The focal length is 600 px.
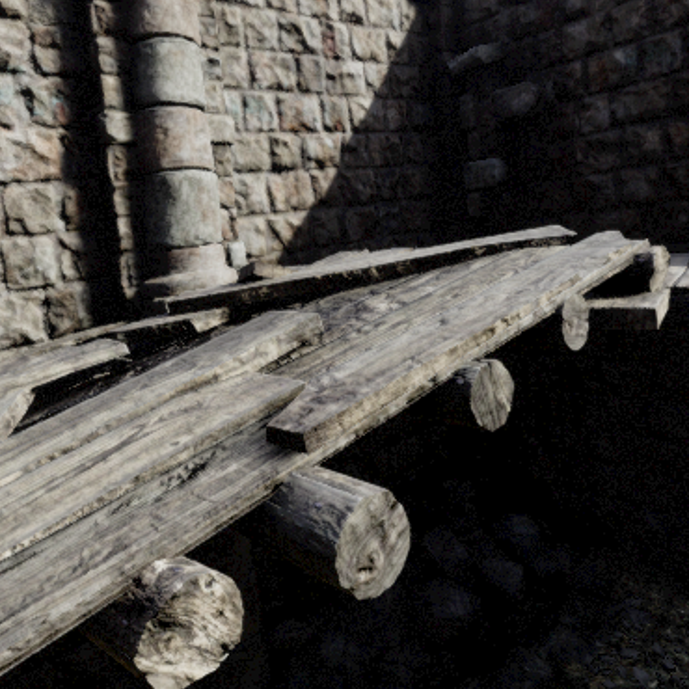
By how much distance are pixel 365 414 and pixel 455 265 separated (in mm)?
2546

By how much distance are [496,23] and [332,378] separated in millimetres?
7337

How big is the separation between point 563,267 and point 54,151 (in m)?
4.59

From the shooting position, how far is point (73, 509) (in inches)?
80.9

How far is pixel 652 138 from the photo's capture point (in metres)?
6.63

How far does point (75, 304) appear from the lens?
18.4 ft

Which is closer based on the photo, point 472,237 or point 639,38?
point 639,38

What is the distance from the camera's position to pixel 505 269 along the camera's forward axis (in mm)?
3948

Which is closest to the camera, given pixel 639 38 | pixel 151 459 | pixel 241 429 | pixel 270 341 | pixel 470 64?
pixel 151 459

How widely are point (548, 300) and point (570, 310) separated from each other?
0.17 m

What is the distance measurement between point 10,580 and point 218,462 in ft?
2.25

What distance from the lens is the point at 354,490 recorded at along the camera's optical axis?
1.81 metres

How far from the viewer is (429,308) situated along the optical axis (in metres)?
3.48

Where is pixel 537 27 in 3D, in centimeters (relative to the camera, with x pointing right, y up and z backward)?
(253, 418, -741)

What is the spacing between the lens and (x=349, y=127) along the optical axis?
7592 mm

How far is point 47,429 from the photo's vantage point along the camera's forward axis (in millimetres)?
2733

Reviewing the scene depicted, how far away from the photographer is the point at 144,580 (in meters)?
1.65

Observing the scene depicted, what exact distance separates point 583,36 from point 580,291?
5.44 meters

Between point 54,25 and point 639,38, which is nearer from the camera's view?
point 54,25

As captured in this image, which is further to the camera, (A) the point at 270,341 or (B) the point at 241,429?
(A) the point at 270,341

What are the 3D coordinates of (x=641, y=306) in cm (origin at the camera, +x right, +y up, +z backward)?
(167, 23, -332)

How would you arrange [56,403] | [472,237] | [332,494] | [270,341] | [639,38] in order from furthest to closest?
[472,237], [639,38], [56,403], [270,341], [332,494]

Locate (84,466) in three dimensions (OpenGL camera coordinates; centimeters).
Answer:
(-98, -45, -232)
